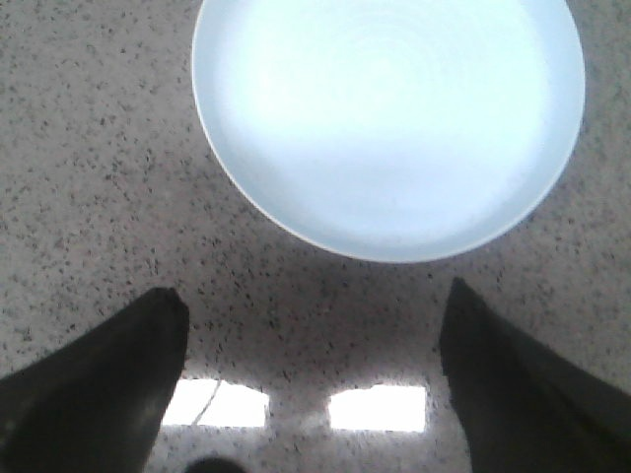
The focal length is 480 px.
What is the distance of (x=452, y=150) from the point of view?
24.6cm

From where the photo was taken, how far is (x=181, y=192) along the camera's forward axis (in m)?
0.240

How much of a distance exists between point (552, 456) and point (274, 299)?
16.8 cm

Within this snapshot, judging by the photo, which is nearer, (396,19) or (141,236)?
(141,236)

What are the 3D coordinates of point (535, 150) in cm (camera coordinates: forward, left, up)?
(23.8, -10.7, 3.2)

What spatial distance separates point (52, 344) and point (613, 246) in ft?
0.886

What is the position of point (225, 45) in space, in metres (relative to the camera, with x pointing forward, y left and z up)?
(0.246, 0.046, 0.086)

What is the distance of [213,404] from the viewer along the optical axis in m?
0.220

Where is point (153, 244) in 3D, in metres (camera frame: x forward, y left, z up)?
(0.234, 0.079, -0.015)

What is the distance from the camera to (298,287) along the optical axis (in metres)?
0.232

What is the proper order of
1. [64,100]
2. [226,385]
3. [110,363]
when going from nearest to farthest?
[110,363], [226,385], [64,100]

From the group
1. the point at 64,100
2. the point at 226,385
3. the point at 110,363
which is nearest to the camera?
the point at 110,363

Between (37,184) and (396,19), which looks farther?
(396,19)

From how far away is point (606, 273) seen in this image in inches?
9.26

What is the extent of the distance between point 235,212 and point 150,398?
15.1 cm

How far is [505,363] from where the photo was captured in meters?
0.085

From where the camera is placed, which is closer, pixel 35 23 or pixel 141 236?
pixel 141 236

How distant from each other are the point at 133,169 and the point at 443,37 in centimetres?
17.5

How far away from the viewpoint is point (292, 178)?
0.241 meters

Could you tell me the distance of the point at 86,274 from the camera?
230 millimetres

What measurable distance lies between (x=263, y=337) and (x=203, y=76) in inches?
5.03

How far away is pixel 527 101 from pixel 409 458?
0.183 metres

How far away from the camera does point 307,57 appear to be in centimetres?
25.5
